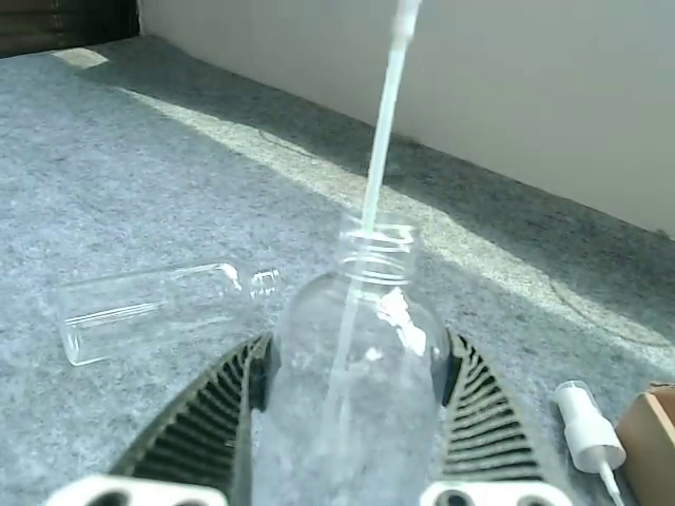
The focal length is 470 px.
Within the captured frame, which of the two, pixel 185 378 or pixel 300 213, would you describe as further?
pixel 300 213

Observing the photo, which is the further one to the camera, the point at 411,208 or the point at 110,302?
the point at 411,208

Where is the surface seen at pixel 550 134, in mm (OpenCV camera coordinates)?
(178, -106, 424)

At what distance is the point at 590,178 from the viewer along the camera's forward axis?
1.377 ft

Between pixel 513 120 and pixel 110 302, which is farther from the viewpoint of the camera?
pixel 513 120

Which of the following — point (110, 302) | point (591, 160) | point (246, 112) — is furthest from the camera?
point (246, 112)

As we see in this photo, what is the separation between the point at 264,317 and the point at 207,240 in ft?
0.278

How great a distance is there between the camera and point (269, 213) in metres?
0.367

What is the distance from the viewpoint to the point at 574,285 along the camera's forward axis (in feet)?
1.111

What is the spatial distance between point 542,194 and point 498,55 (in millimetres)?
131

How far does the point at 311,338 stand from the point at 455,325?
19.2 centimetres

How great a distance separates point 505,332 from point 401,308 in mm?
196

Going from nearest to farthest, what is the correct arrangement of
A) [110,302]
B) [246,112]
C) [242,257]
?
[110,302], [242,257], [246,112]

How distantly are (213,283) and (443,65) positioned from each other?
0.997ft

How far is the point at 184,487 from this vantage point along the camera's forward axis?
0.076 metres

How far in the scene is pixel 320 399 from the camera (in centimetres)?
11.8

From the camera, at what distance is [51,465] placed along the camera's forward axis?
201mm

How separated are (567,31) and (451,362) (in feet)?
1.194

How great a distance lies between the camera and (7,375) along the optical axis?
0.232 metres

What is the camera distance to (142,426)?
0.721 ft

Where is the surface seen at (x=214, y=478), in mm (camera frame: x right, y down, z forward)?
(-25, 41, 87)

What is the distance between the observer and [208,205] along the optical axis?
1.205 feet

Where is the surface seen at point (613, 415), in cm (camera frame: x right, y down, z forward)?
(14.0, 8.6, 25.4)
